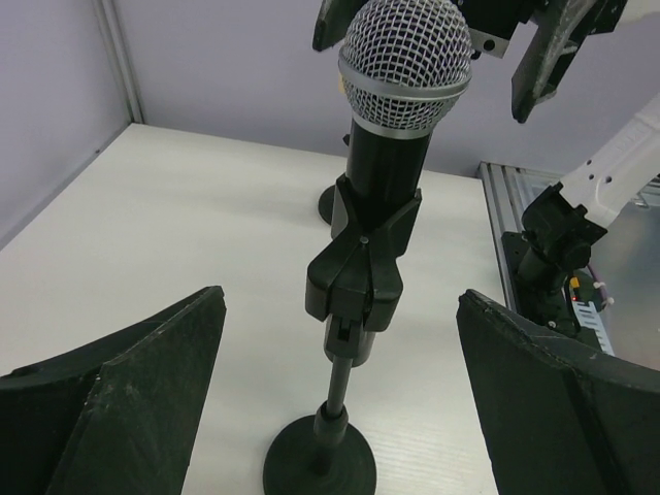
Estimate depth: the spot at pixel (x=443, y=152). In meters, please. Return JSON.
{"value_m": 0.814}

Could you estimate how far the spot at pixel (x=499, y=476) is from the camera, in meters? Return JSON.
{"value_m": 0.109}

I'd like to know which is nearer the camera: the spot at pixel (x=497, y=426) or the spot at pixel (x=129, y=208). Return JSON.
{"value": "spot at pixel (x=497, y=426)"}

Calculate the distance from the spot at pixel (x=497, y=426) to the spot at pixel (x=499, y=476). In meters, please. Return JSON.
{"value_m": 0.013}

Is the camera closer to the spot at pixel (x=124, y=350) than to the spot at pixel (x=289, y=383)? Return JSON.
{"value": true}

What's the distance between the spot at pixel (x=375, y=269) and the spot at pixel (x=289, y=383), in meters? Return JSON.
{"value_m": 0.331}

